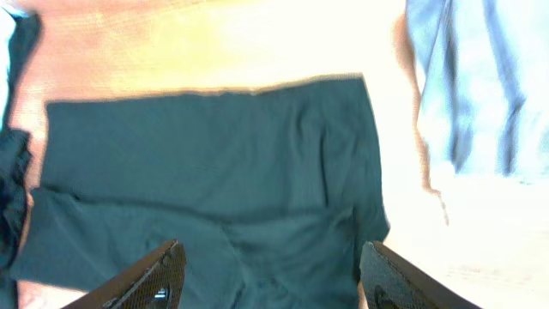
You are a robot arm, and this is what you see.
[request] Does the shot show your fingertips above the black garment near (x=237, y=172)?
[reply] no
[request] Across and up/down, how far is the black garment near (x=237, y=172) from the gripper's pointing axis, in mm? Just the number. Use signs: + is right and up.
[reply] -51, -117
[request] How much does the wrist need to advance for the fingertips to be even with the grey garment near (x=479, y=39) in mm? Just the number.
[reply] 171
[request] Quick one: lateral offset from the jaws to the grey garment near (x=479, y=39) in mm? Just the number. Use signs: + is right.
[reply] 167
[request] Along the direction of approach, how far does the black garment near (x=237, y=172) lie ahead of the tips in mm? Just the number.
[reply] 273
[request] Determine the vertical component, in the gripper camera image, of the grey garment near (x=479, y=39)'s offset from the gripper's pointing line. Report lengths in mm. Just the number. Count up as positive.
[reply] 62
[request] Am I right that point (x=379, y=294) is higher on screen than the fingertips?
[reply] no
